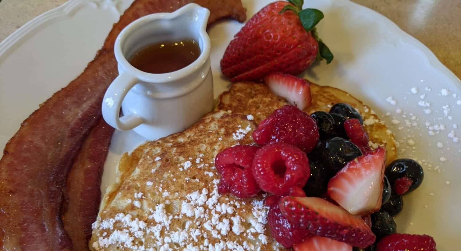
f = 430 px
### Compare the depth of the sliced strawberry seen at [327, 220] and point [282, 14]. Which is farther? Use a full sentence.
For the sliced strawberry seen at [327, 220] versus point [282, 14], the deeper object is point [282, 14].

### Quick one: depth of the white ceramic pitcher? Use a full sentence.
The distance between the lens and the white ceramic pitcher is 18cm.

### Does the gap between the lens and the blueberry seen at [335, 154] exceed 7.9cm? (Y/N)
Y

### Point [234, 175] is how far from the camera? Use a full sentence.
Measured from the camera, point [234, 175] is 17cm away.

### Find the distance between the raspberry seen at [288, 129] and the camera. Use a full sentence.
From the viewpoint of this photo, the raspberry seen at [288, 129] is 17cm away.

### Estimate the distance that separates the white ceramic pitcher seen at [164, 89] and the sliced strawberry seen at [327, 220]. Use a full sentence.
As the crow flies, the white ceramic pitcher seen at [164, 89] to the sliced strawberry seen at [327, 220] is 9cm.

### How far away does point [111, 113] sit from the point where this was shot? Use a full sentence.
Point [111, 113] is at a depth of 18cm.

